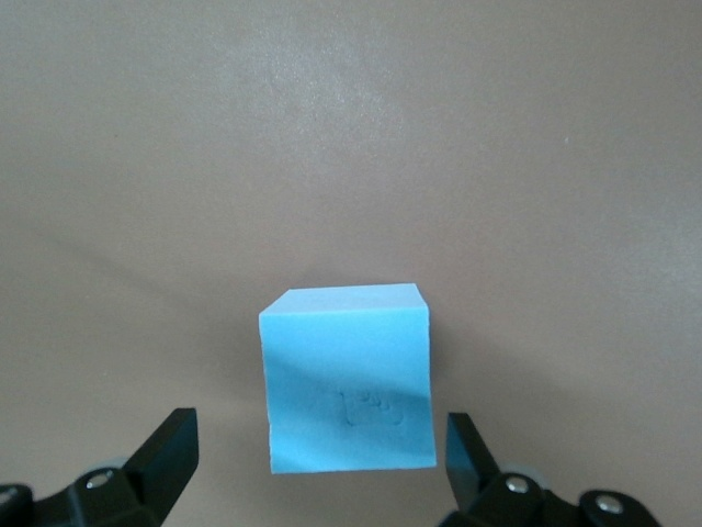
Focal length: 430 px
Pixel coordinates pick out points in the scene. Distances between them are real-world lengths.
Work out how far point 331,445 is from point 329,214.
Approximately 0.102 meters.
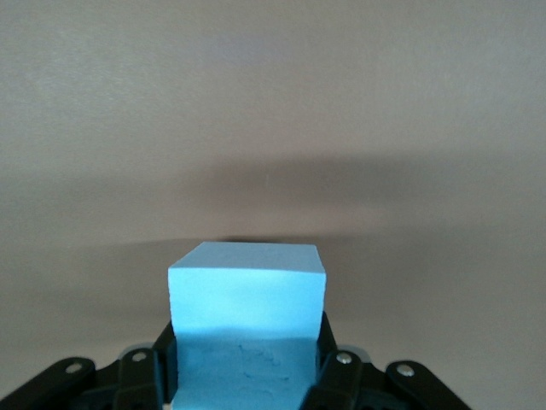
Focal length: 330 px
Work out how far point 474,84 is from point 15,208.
Approximately 0.280 meters.
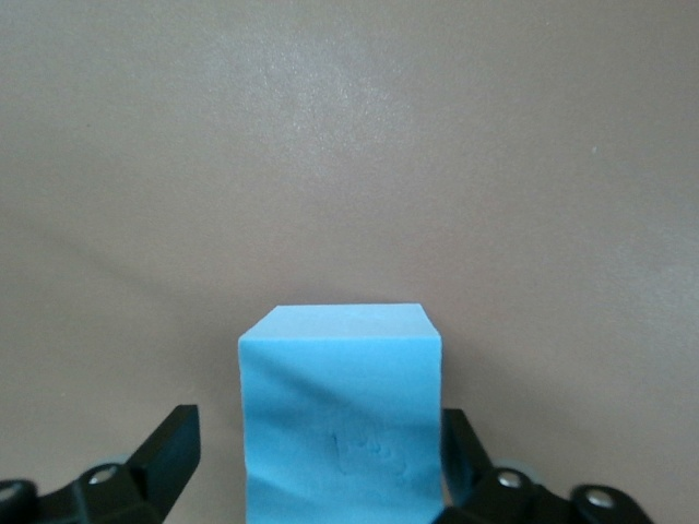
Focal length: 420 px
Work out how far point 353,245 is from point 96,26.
Approximately 0.143 meters.
